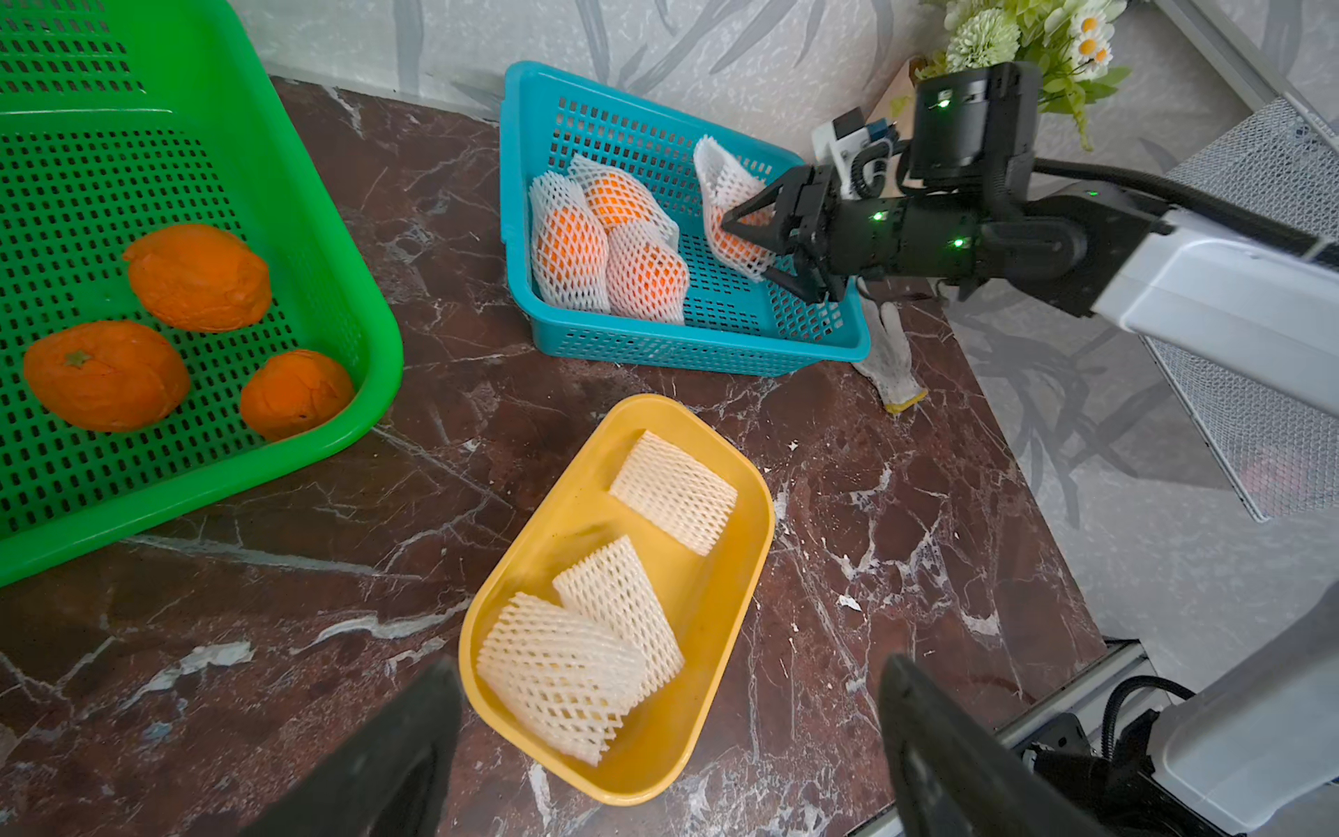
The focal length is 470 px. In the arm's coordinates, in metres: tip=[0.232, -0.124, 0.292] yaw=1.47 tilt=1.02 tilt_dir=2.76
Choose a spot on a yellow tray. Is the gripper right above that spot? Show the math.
Yellow tray: pixel (704, 588)
Where the gripper would land: (503, 684)
Offset right in the picture ≈ 0.158 m
Offset up in the picture ≈ 0.067 m
Picture right, in the arm's axes = (cos(yaw), sin(yaw)) = (cos(1.47), sin(1.47)) = (0.101, 0.995)
Picture up, in the arm's axes = (-sin(yaw), cos(yaw)) = (-0.995, 0.101)
Move = offset right × picture right + offset up × picture up = 0.158 × (0.101, 0.995) + 0.067 × (-0.995, 0.101) = (-0.051, 0.164) m
Goal = tip + move = (0.232, -0.124) + (-0.051, 0.164) = (0.181, 0.040) m
Length of the move = √((-0.051)² + 0.164²) = 0.172 m
Lined up (within 0.02 m)? 0.172 ≥ 0.02, so no
